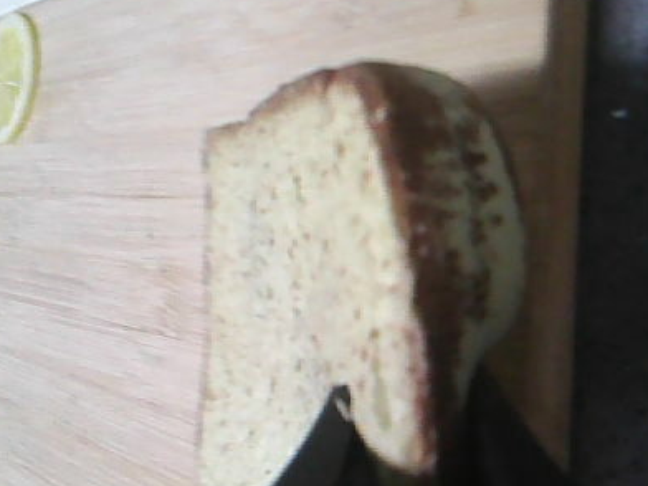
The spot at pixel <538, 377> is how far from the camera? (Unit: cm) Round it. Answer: 17
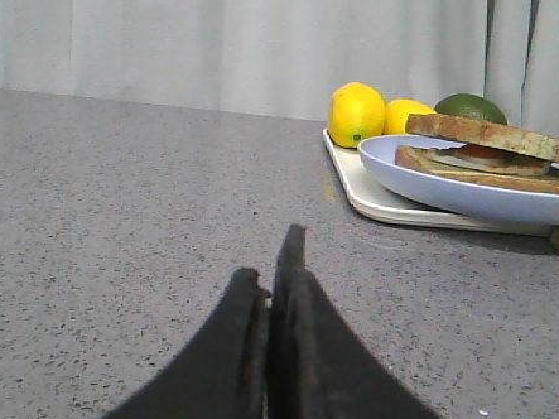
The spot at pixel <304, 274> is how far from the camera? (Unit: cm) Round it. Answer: 12
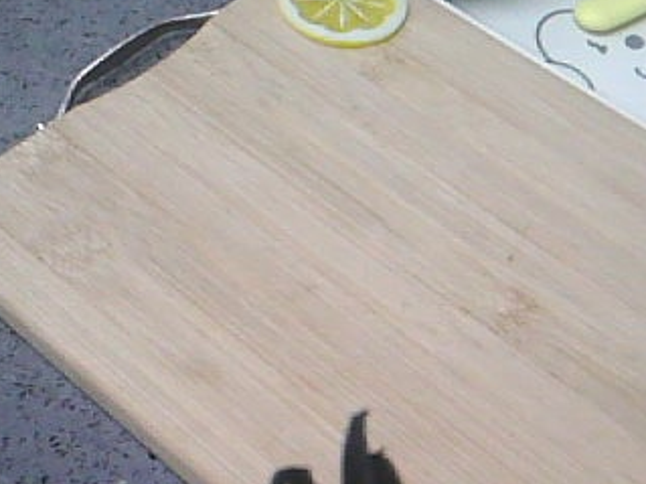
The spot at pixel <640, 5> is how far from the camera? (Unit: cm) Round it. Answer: 48
